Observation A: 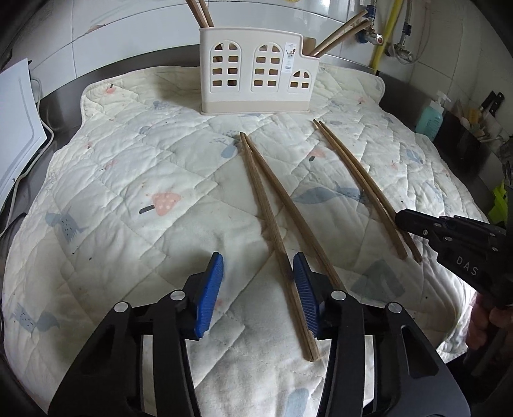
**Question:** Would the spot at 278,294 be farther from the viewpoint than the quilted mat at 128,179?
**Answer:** No.

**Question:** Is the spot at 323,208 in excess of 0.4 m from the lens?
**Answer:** No.

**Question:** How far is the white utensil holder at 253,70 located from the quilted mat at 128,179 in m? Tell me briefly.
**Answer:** Around 0.224 m, point to point.

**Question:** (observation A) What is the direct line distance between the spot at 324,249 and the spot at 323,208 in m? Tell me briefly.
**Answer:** Best guess: 0.042 m.

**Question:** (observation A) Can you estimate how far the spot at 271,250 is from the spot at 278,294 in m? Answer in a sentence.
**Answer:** The distance is about 0.032 m.

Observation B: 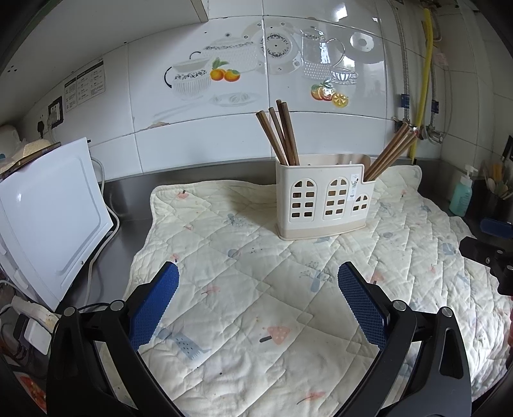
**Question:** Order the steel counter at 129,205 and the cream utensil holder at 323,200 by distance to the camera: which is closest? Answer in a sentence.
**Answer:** It looks like the cream utensil holder is nearer.

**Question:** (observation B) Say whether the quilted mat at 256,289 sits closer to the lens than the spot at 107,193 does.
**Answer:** Yes.

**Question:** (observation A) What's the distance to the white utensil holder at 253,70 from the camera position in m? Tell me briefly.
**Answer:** About 0.240 m from the camera.

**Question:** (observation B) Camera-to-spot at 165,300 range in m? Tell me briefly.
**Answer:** Close to 0.081 m.

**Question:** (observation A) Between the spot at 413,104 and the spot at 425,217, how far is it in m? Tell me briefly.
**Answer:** Close to 0.611 m.

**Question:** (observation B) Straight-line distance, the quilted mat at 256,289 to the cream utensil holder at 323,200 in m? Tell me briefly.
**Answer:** roughly 0.184 m

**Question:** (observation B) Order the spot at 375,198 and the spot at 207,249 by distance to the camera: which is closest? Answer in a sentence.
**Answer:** It's the spot at 207,249.

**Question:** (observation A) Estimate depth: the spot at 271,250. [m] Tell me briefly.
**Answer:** Close to 0.140 m.

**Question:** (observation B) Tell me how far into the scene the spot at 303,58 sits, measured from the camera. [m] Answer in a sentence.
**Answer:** The depth is 0.351 m.

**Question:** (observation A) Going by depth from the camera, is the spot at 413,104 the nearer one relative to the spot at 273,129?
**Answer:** No.

